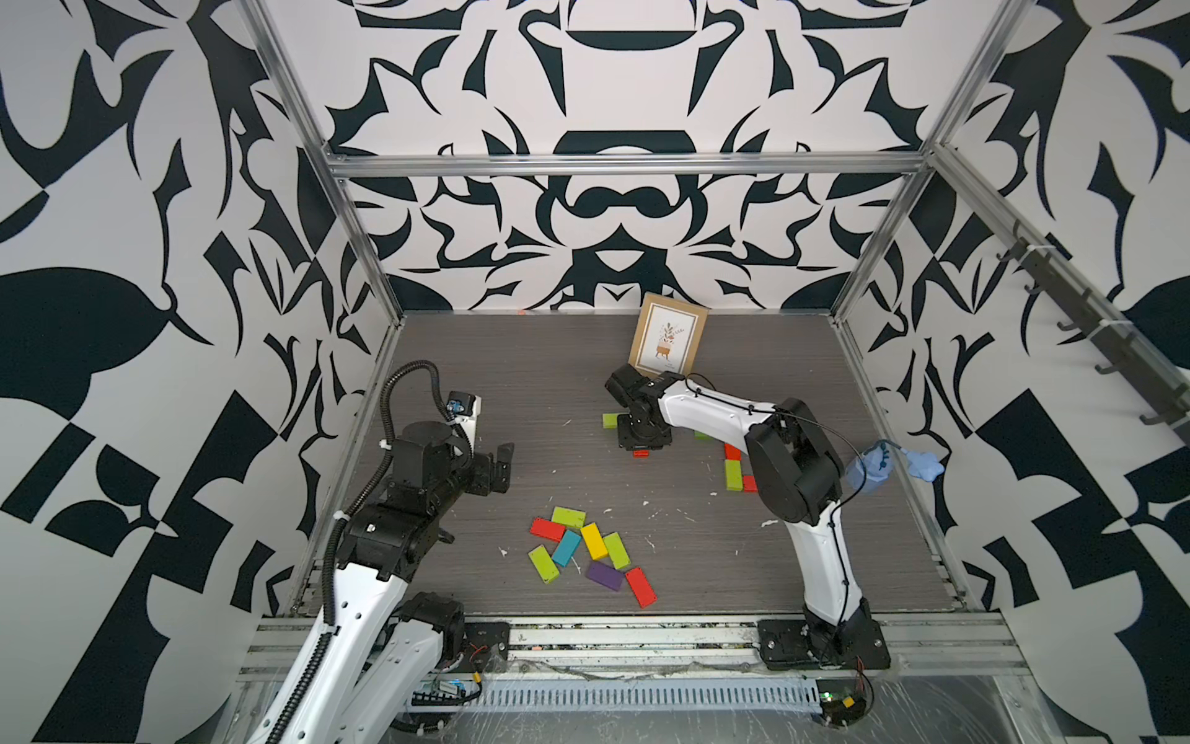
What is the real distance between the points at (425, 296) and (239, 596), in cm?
74.3
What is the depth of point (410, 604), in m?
0.671
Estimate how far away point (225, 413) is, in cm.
70.8
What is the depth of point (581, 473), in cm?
95.6
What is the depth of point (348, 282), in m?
1.059
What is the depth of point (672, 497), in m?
0.920
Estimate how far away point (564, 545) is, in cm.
85.0
